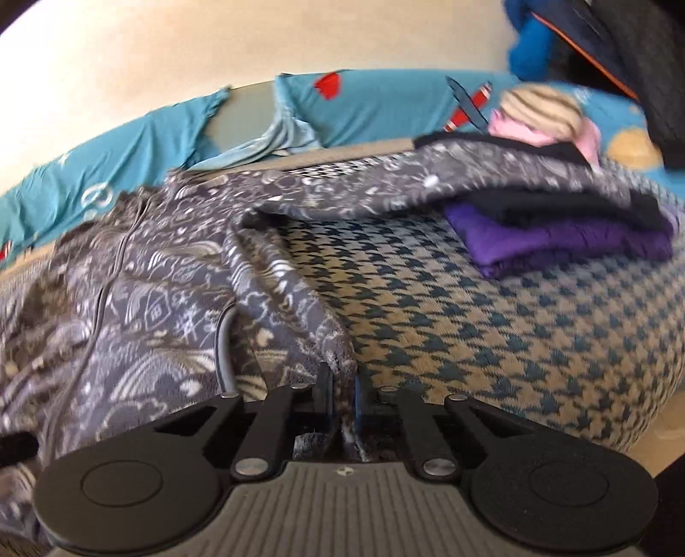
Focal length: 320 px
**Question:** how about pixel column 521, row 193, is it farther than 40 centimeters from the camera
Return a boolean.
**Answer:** false

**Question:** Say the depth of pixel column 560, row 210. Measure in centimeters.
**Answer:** 20.7

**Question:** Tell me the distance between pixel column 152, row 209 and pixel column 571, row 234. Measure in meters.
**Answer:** 0.516

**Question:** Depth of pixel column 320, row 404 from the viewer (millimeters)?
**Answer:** 92

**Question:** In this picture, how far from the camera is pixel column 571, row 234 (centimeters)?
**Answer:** 20.3

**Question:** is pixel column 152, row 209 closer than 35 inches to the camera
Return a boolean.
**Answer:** true

